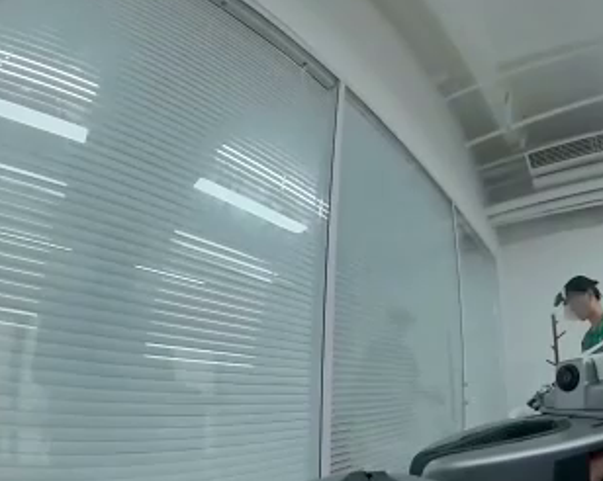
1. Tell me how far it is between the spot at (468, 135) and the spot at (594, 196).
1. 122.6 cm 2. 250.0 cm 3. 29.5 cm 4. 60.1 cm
1
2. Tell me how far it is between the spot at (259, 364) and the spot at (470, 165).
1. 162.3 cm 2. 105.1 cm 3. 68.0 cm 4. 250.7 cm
4
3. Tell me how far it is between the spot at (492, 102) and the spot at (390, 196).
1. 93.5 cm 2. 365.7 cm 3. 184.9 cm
3
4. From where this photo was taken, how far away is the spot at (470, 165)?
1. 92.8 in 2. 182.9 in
1
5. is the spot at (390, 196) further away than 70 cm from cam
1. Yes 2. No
1
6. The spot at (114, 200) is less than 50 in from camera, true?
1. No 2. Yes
2
